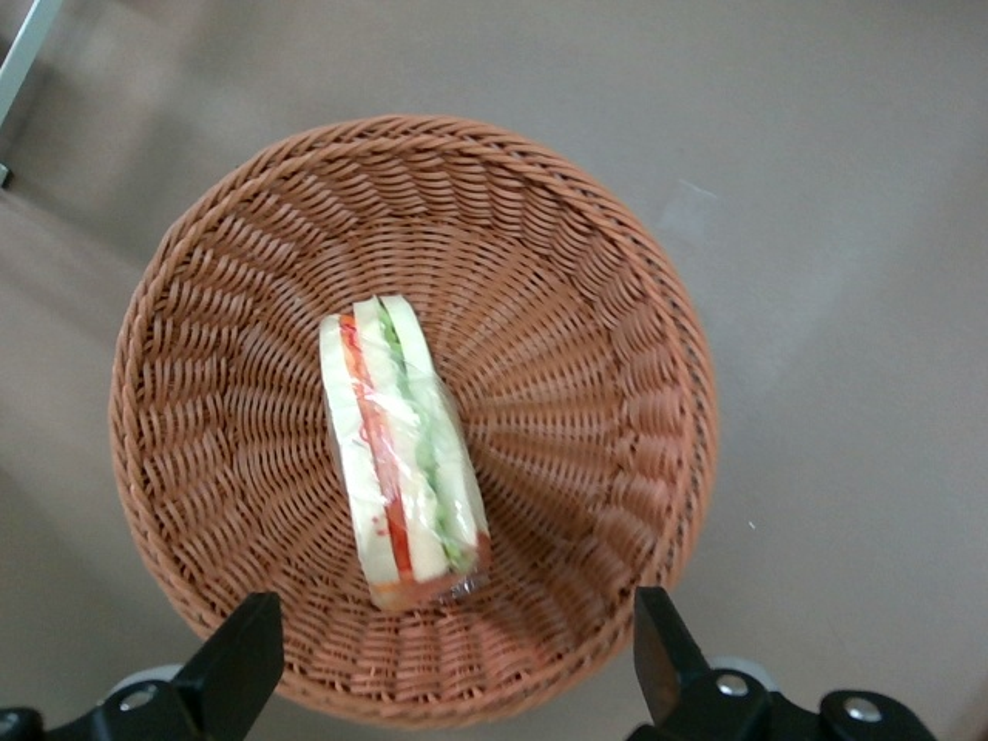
Which horizontal direction in the frame leads the basket located at (616, 311) to the sandwich located at (405, 456)?

left

I'm curious, is the sandwich located at (405, 456) wider than 30 millimeters? Yes or no?

yes

To get the basket located at (616, 311) to the sandwich located at (405, 456), which way does it have to go in the frame: down or up?

down

